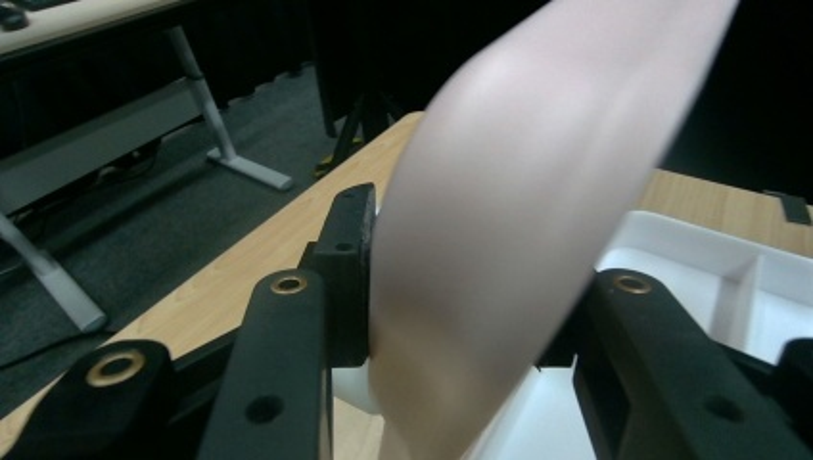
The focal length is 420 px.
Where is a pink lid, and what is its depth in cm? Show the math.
Pixel: (518, 209)
Opposite edges: (411, 142), (599, 254)
Apparent size = sqrt((599 - 411)^2 + (254 - 142)^2) = 219 px
Actual size: about 3.5 cm
Depth = focal length * actual size / apparent size = 420 * 3.5 / 219 = 6.7 cm
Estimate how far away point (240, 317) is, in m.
0.386
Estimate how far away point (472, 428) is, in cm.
7.9
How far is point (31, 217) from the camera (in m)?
1.662
